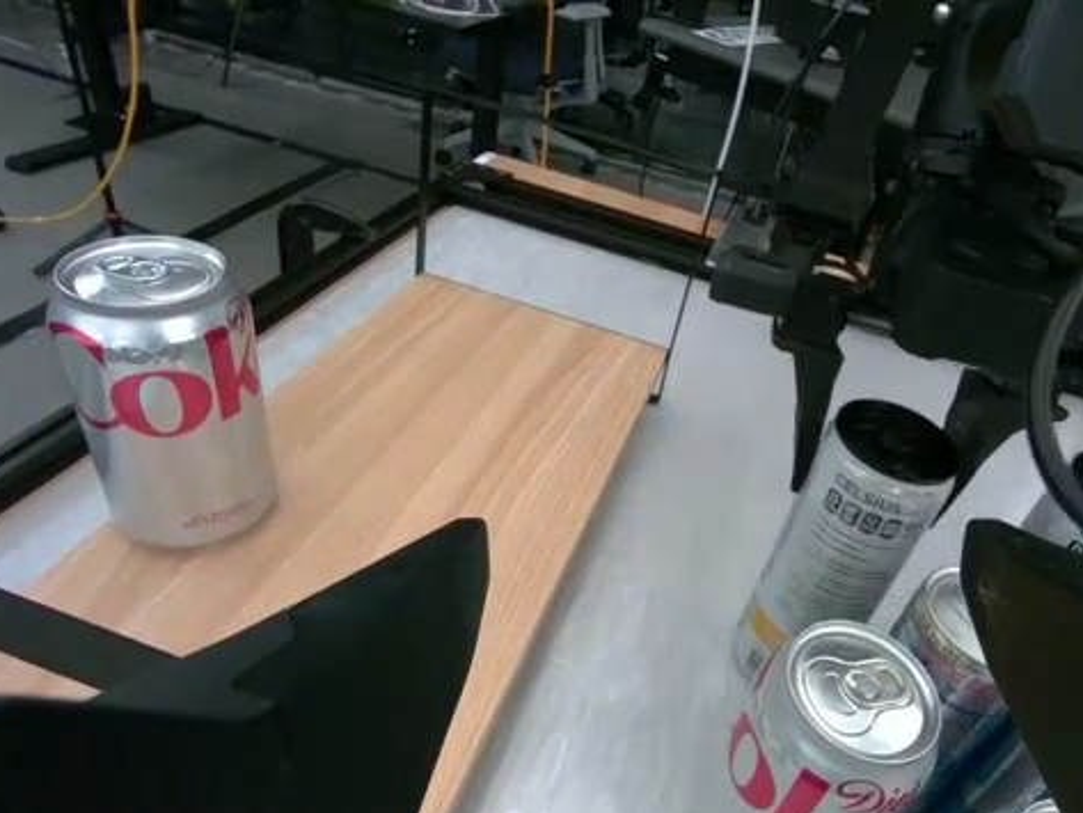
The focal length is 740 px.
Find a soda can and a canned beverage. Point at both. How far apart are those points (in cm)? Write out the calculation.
Soda can: at (878, 488), depth ≈ 29.7 cm
Canned beverage: at (149, 319), depth ≈ 26.1 cm
Difference in the image plane ≈ 27.6 cm
Depth difference = 29.7 - 26.1 = 3.6 cm
Total distance = √(difference in the image plane² + depth difference²) = √(27.6² + 3.6²) = 27.8 cm
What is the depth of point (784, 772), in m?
0.243
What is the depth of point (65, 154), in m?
2.408
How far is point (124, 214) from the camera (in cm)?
222.9
